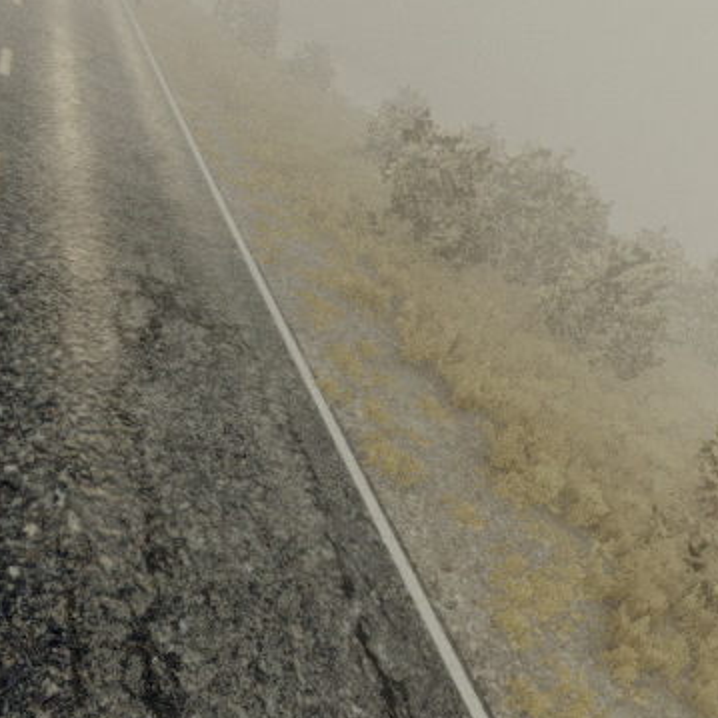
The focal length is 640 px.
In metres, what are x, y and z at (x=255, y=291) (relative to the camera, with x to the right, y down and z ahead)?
(-1.51, -1.00, 9.73)

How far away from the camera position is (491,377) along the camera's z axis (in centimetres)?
1064

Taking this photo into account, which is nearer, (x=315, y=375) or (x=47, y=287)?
(x=47, y=287)

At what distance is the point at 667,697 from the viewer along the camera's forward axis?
246 inches

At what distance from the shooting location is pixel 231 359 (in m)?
7.73

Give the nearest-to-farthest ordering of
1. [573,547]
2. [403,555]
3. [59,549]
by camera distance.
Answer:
[59,549] → [403,555] → [573,547]

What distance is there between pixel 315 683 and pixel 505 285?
13.3 meters

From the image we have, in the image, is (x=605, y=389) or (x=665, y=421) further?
(x=605, y=389)

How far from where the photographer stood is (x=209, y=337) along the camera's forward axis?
7.92m

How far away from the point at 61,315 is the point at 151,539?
305 cm

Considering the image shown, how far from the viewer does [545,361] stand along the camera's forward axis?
1256 centimetres

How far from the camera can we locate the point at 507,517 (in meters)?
7.81

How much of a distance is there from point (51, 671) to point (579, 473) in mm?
7773

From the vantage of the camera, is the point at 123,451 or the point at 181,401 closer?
the point at 123,451

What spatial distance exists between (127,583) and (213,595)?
1.99 ft

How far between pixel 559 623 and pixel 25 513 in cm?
511

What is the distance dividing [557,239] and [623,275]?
12.2ft

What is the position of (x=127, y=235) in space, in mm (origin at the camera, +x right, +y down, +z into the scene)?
(-3169, -1704, 9222)

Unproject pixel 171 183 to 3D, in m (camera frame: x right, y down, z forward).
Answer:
(-3.32, -3.14, 11.90)

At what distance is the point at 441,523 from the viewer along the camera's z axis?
7131mm

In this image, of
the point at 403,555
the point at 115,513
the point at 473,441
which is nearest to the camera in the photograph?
the point at 115,513

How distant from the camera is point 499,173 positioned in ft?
63.8

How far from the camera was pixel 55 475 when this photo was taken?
5.10 metres
